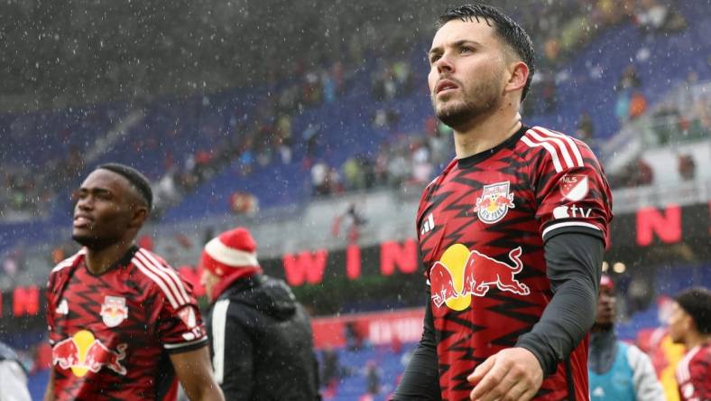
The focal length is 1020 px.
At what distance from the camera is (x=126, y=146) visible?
25438 mm

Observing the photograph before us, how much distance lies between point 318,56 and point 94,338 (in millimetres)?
21319

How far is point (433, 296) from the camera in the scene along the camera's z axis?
2.71 metres

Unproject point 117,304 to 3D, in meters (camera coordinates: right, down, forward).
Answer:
(-0.96, 0.42, 4.12)

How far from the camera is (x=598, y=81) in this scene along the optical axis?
1969 centimetres

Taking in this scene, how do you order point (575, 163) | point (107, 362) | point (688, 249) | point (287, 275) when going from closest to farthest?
point (575, 163) → point (107, 362) → point (688, 249) → point (287, 275)

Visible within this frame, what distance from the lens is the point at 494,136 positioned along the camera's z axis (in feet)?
8.80

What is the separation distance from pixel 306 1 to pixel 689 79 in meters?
9.91

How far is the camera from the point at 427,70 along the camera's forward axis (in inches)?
891

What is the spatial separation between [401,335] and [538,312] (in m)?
15.3

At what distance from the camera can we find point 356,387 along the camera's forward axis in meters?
17.9

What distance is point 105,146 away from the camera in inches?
1000

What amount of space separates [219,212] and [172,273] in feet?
60.4

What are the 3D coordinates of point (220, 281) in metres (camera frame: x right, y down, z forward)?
(-0.73, 0.44, 5.54)

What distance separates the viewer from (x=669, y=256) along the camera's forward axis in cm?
1644

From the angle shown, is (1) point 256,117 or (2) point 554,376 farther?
(1) point 256,117

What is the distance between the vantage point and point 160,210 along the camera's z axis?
2309 centimetres

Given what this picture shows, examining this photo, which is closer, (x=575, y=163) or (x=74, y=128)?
(x=575, y=163)

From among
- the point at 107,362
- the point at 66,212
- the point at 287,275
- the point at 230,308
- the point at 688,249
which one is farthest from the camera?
the point at 66,212

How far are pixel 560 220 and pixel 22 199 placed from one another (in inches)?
929

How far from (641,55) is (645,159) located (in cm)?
363

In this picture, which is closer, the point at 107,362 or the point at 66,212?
the point at 107,362

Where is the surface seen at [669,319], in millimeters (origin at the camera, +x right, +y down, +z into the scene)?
(1917, 723, 6227)
